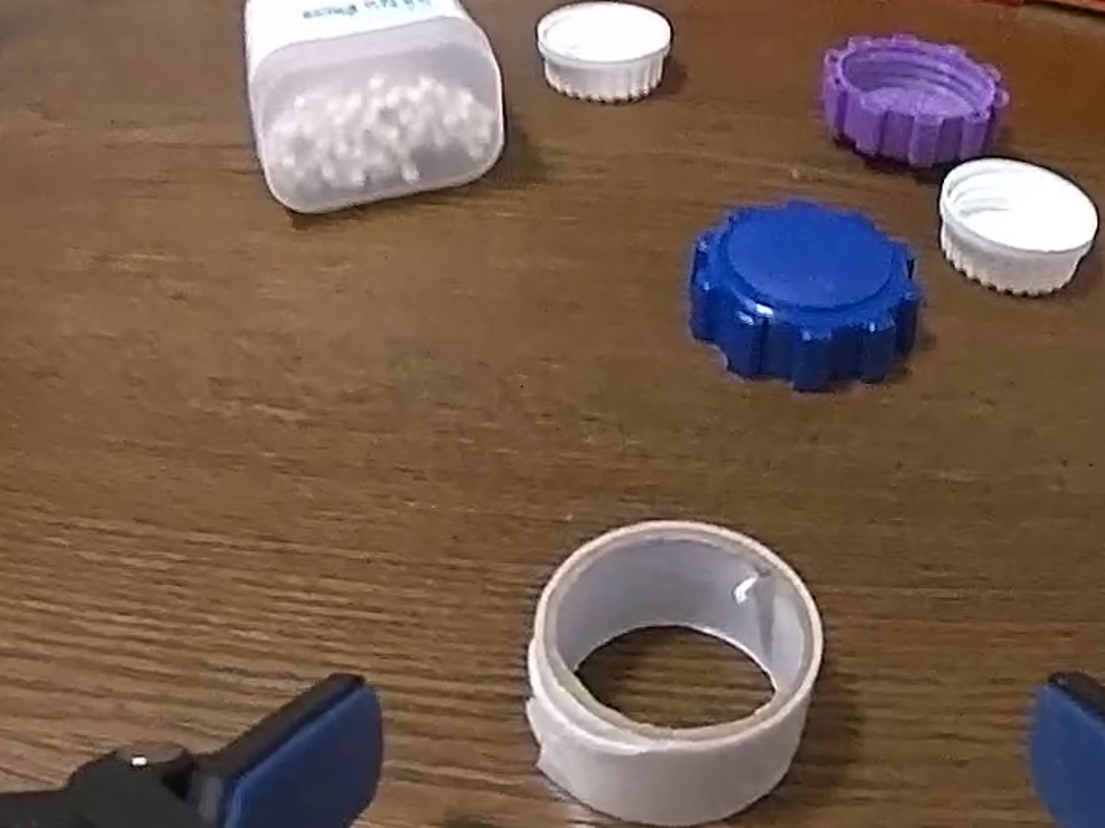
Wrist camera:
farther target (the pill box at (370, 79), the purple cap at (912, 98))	the purple cap
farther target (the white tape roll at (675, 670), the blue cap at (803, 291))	the blue cap
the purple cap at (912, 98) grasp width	5 centimeters
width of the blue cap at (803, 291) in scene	5 centimeters
